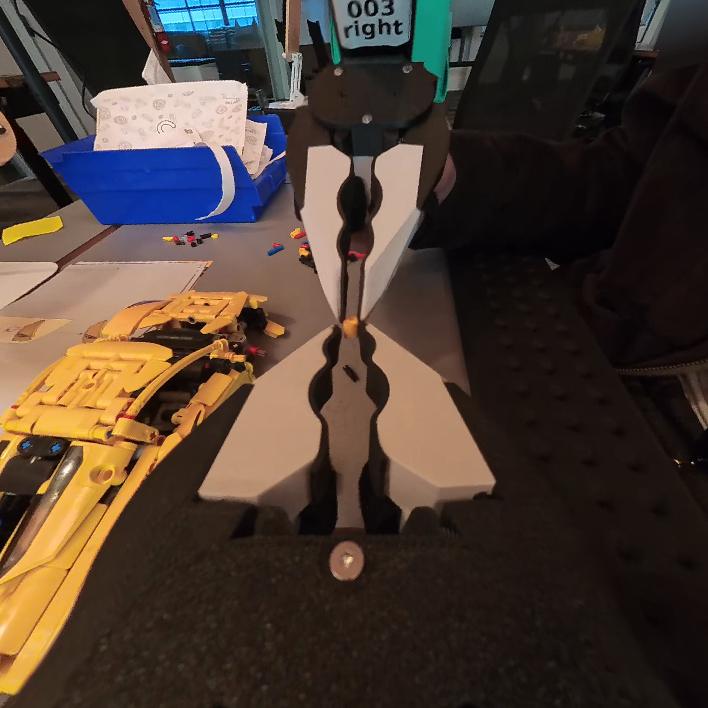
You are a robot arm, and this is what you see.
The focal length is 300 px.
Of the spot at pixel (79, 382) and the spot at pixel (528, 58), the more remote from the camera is the spot at pixel (528, 58).
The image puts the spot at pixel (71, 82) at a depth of 349 cm.
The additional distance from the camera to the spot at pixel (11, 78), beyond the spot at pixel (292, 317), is 102 cm.
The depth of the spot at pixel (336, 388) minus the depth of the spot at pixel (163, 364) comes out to 6 cm.
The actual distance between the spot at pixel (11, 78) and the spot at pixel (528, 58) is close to 211 cm.
